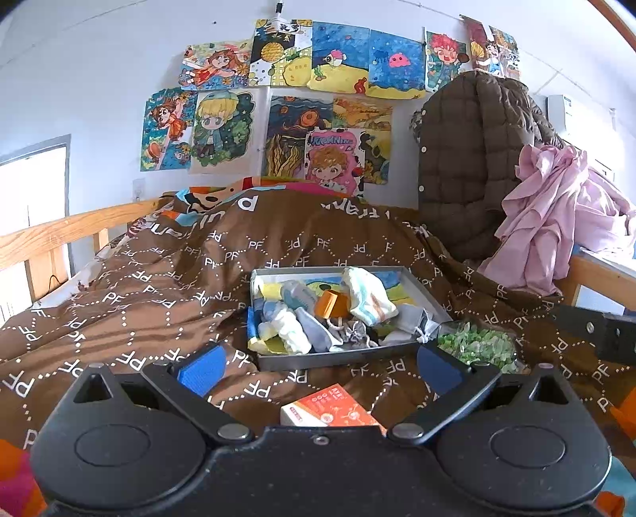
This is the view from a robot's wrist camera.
### Check whether the distance from the camera to the bedspread seen at (159,285) is below 80 centimetres. True or false?
True

### Work out how far the striped white cloth seen at (369,296) is from the camera's viewpoint. No need to be exact.
47 centimetres

### Need depth of the spot at pixel (525,108) from the camera. No need to be exact.
65 centimetres

### Distance from camera to the grey tray seen at (338,357): does it exceed 26 centimetres? True or false?
True

### Would the brown quilted jacket seen at (469,158) be more than 160 centimetres from the camera in this shot? True or false?
False

### Say the depth of the orange cup seen at (333,303). No need to be exact.
45 centimetres

### The spot at pixel (304,415) — depth? No need to be exact.
28 centimetres

### Which sits further from the lens, the spot at pixel (164,480) or the spot at pixel (184,157)?
The spot at pixel (184,157)

